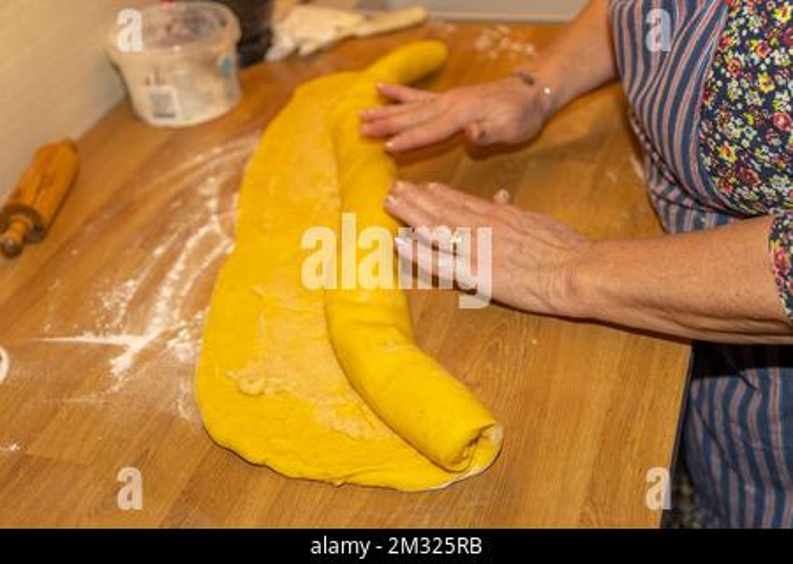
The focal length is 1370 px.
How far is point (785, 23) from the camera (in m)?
1.28
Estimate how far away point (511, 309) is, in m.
1.45
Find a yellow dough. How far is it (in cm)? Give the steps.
Location: (330, 339)
Edges: (305, 85), (351, 480)
Apparent size = √((351 - 305)² + (480 - 85)²) = 398 px
Real size ≈ 41.0 cm
Distance from the camera = focal length × real size / apparent size = 1370 × 41.0 / 398 = 141.1 cm
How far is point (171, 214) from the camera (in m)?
1.64
